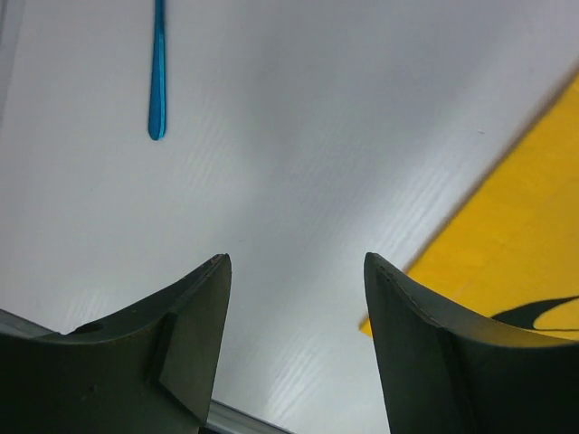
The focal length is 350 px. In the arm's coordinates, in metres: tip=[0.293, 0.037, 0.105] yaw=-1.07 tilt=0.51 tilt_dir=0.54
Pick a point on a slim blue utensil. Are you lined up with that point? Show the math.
Slim blue utensil: at (157, 103)
Spot straight below the gripper: (301, 196)
Gap right in the image ≈ -0.088 m
Gap up in the image ≈ 0.061 m
Image right, in the arm's axes = (cos(yaw), sin(yaw)) = (cos(-1.07), sin(-1.07)) = (0.480, -0.877)
Image up, in the arm's axes = (-sin(yaw), cos(yaw)) = (0.877, 0.480)
Move = gap right × image right + gap up × image up = -0.088 × (0.480, -0.877) + 0.061 × (0.877, 0.480) = (0.011, 0.106) m
Target = tip + move = (0.293, 0.037) + (0.011, 0.106) = (0.304, 0.143) m
Length of the move = √(0.011² + 0.106²) = 0.107 m
Lined up (within 0.02 m)? 0.107 ≥ 0.02, so no
